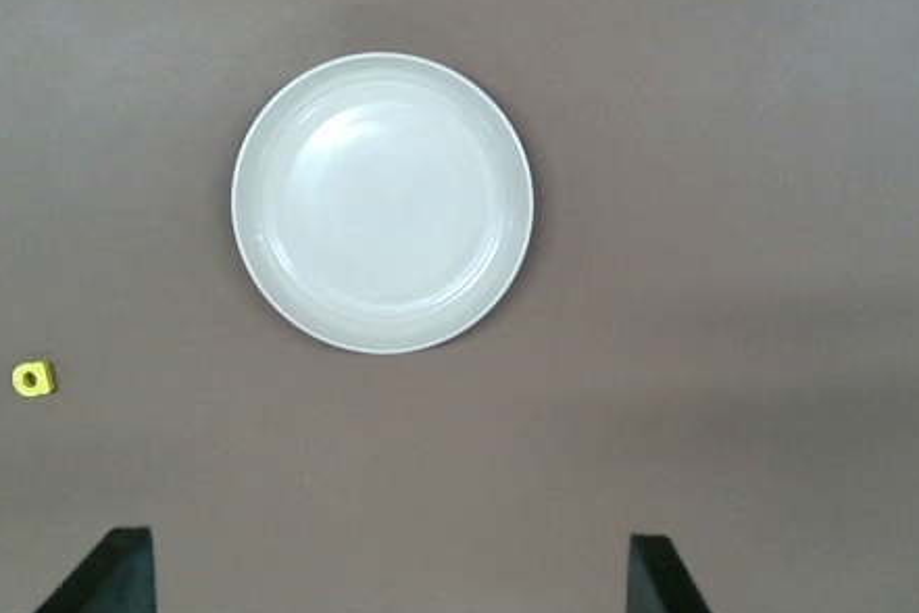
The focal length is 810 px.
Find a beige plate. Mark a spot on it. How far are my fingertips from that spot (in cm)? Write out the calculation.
Where the fingertips would meet: at (398, 551), depth ≈ 16.4 cm
Beige plate: at (380, 201), depth ≈ 55.2 cm
Forward = object depth - fingertip depth = 55.2 - 16.4 = 38.8 cm
Right of the fingertips ≈ -3.8 cm
Down from the fingertips ≈ -9.8 cm
Distance = sqrt(forward^2 + right^2 + down^2) = sqrt(38.8^2 + (-3.8)^2 + (-9.8)^2) = 40.2 cm
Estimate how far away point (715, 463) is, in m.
0.578
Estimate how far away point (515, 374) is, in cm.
57.2
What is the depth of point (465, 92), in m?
0.528
